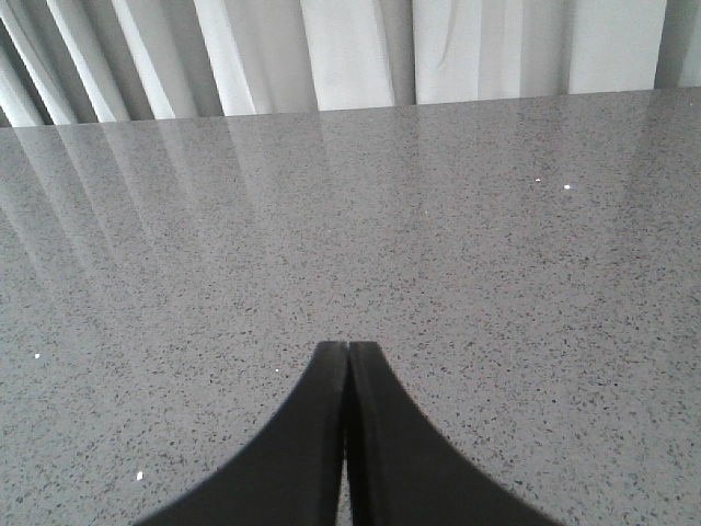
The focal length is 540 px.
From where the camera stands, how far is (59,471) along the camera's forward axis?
1.097 ft

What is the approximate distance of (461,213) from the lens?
19.41 inches

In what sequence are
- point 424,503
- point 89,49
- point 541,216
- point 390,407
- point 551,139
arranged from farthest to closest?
point 89,49
point 551,139
point 541,216
point 390,407
point 424,503

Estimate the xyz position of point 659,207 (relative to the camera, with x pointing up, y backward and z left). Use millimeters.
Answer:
(36, -461, -265)

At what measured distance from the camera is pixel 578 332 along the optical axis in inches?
14.37

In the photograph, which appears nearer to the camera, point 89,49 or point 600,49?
point 600,49

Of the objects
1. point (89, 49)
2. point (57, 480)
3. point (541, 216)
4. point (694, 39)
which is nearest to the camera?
point (57, 480)

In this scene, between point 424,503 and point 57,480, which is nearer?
point 424,503

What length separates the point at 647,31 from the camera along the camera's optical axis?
0.61m

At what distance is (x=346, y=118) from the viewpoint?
69.1 cm

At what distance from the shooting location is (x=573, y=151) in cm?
55.4

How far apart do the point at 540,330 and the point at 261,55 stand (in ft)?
1.73

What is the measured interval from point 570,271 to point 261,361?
24.1 centimetres

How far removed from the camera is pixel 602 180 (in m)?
0.51

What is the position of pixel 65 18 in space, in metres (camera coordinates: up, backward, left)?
(0.297, -0.696, 0.361)

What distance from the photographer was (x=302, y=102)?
0.75 meters

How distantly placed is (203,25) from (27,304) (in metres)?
0.41

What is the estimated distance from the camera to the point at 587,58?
0.64 meters

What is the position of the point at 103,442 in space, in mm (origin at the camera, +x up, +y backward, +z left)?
(-122, -347, 155)

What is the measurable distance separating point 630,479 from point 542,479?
0.04m

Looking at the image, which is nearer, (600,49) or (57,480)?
(57,480)

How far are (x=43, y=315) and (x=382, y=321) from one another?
0.29 m

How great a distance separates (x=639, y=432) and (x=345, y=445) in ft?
0.88
